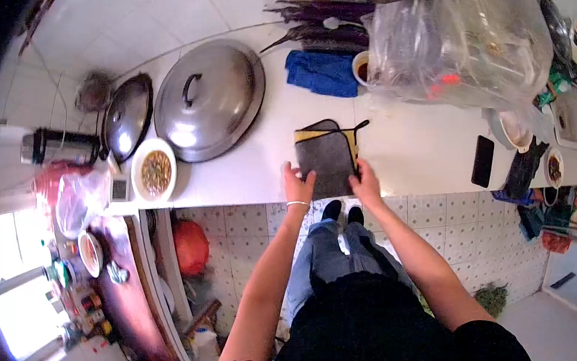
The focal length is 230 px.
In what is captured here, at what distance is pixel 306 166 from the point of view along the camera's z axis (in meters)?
0.592

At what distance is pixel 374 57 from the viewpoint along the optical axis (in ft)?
1.504

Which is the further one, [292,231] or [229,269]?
[229,269]

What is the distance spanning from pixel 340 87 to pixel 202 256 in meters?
1.296

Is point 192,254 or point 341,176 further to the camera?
point 192,254

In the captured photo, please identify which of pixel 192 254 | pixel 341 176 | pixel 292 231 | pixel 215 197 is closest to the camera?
pixel 292 231

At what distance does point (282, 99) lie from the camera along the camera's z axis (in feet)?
2.040

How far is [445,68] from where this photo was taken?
28.3cm

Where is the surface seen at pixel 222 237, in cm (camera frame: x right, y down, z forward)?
(-45.3, 37.1, 144.2)

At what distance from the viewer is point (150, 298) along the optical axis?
2.552 ft

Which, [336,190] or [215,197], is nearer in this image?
[336,190]

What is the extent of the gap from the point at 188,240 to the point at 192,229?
9.1 cm

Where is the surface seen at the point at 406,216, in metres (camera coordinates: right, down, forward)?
(0.735, 0.219, 1.274)

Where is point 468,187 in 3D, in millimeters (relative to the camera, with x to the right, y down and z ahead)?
(568, 12, 551)

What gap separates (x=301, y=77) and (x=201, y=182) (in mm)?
430

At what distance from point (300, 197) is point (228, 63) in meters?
0.475

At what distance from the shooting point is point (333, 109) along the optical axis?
60.2 cm

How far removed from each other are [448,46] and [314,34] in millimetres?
370

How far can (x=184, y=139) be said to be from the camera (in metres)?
0.642

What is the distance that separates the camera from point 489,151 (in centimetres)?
52.2

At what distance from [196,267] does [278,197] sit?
3.308 ft

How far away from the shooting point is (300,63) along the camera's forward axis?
1.959 ft

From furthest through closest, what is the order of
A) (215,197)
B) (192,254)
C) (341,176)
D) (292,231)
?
(192,254)
(215,197)
(341,176)
(292,231)
